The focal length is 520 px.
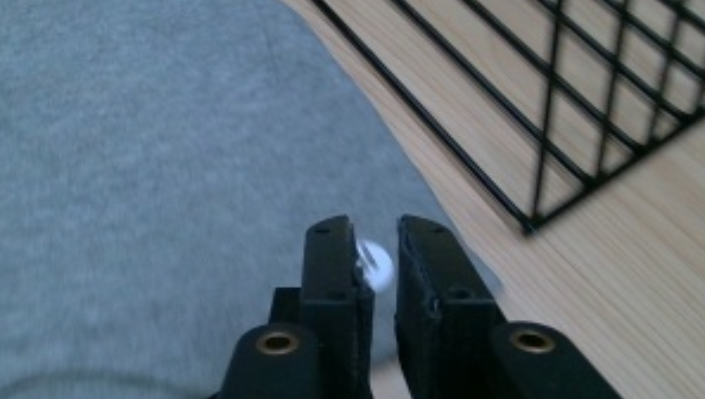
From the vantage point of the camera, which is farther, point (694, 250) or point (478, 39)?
point (478, 39)

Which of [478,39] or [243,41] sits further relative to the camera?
[478,39]

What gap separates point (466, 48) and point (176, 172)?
13.3 centimetres

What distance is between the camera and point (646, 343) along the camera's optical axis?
164mm

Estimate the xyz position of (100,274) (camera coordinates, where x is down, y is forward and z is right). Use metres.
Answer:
(0.022, 0.150, -0.075)

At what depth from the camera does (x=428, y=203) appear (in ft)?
0.593

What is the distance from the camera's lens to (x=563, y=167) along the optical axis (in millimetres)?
199

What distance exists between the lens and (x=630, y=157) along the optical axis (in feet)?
0.677

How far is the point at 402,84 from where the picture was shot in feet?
0.678

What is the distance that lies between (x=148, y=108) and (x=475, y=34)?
0.468ft

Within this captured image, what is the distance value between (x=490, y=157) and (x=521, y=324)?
13.0 centimetres

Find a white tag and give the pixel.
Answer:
(373, 262)

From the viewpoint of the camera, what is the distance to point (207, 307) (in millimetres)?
150

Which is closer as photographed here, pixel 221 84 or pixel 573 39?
pixel 221 84

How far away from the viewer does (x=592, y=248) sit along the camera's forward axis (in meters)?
0.181

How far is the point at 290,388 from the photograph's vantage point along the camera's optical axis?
0.059 meters

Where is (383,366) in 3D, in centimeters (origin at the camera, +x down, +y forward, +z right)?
(4.7, 14.3, 0.9)

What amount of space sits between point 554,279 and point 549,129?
0.216ft
